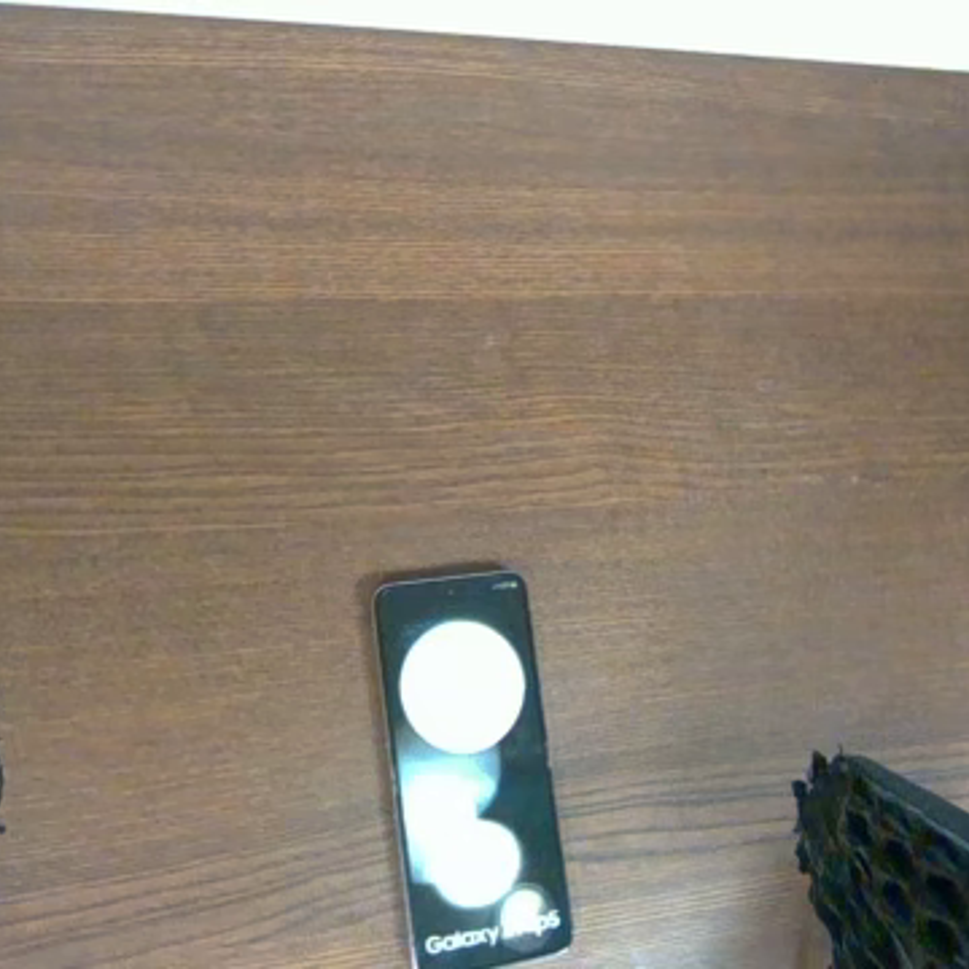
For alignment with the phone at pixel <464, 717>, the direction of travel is right.
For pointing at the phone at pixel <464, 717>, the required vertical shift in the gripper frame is down.
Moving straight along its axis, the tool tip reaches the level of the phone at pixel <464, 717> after 22.9 centimeters.
